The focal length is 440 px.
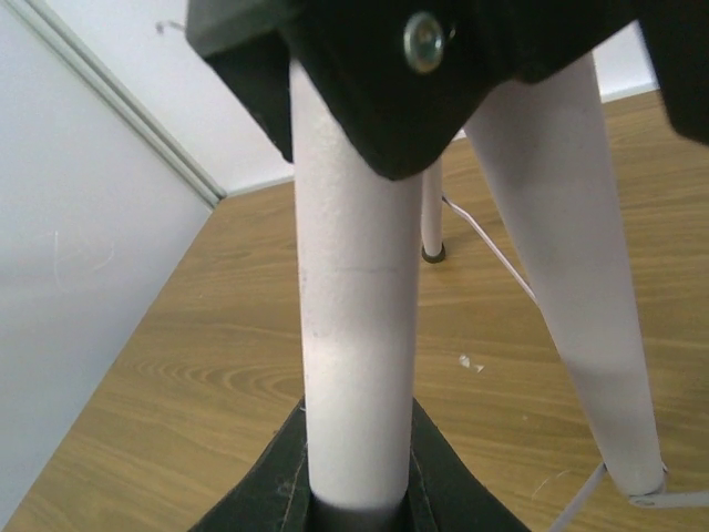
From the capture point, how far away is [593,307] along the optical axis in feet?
0.302

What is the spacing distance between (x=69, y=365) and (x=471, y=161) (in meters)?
0.544

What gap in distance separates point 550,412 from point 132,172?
2.048 ft

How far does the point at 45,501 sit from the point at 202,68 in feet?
1.677

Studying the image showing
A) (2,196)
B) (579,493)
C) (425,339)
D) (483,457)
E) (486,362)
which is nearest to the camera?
(579,493)

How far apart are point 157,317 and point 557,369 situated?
48.1 cm

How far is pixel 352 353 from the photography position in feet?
0.165

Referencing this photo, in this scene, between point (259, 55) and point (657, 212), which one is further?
point (657, 212)

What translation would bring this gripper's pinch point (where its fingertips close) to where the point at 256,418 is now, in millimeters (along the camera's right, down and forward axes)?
(-83, 92, 262)

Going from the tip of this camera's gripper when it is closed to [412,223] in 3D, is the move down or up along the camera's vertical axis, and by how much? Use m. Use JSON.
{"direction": "up", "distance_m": 0.038}

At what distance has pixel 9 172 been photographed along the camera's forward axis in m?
0.510

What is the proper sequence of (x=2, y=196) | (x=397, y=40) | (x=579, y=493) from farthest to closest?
(x=2, y=196) > (x=579, y=493) > (x=397, y=40)

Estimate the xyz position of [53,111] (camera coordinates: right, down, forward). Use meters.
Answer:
(-0.389, -0.201, 0.551)

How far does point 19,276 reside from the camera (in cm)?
51.1

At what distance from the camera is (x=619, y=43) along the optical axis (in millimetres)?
363

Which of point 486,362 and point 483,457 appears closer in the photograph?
point 483,457

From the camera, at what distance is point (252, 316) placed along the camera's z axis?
45.2cm

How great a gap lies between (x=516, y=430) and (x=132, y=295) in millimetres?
558

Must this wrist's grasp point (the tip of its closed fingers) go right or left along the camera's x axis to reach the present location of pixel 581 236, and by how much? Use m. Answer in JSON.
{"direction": "right", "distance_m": 0.042}

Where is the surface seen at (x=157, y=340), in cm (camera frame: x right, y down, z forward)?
(-23.8, 8.8, 51.8)

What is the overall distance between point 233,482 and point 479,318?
22.2cm

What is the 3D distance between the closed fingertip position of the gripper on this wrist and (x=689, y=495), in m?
0.189

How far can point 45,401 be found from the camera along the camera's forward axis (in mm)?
522

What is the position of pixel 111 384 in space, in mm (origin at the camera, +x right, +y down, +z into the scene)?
(-291, 138, 511)

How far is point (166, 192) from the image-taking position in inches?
26.47

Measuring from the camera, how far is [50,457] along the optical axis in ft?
1.571
